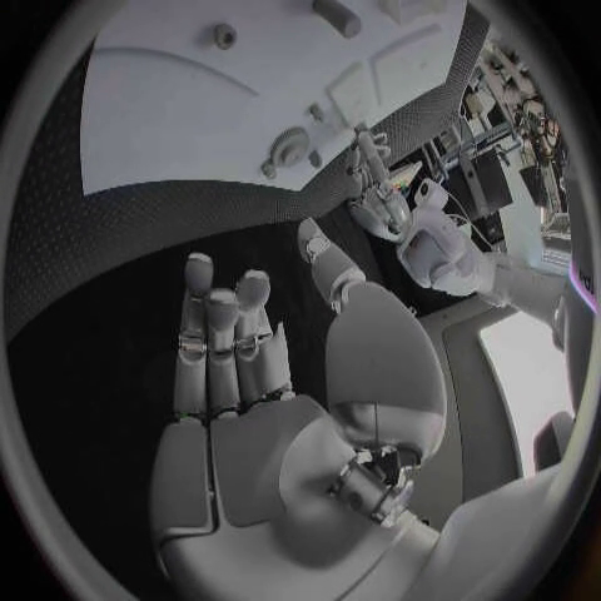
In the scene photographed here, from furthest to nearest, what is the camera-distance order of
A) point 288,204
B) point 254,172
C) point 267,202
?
point 288,204, point 267,202, point 254,172

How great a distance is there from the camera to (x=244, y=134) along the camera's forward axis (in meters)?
0.15

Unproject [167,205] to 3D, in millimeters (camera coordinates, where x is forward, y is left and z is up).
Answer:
(165, 165, 96)

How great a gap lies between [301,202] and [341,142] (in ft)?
0.68

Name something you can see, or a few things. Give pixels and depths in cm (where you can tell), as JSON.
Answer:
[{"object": "gear", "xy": [291, 150], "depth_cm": 19.3}, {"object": "board", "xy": [174, 105]}]

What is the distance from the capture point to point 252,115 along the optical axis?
131 mm

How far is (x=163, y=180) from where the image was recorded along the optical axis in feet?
0.43

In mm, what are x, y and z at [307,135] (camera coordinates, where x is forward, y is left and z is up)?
(193, -15, 183)

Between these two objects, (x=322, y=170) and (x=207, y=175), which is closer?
(x=207, y=175)

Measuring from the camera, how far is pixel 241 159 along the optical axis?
7.16 inches

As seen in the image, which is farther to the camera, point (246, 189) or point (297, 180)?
point (297, 180)

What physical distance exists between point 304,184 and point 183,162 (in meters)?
0.29

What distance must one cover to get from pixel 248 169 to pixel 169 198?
0.11 meters

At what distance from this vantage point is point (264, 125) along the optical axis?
15.2 cm

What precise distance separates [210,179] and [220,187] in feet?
0.10

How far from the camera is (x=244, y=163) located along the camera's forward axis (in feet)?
0.63

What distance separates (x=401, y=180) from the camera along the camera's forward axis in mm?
1210

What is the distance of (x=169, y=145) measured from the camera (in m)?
0.10
